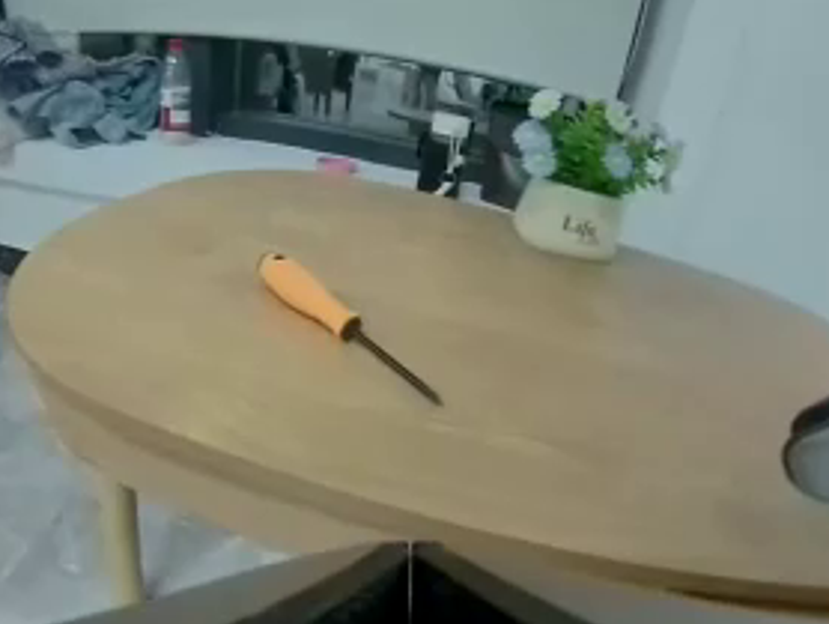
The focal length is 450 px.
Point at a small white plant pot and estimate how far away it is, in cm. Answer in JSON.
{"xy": [565, 219], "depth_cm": 47.3}
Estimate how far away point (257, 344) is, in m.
0.261
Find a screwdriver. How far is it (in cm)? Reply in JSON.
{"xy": [287, 279], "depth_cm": 29.6}
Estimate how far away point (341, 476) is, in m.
0.192
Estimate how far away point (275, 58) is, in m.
1.086
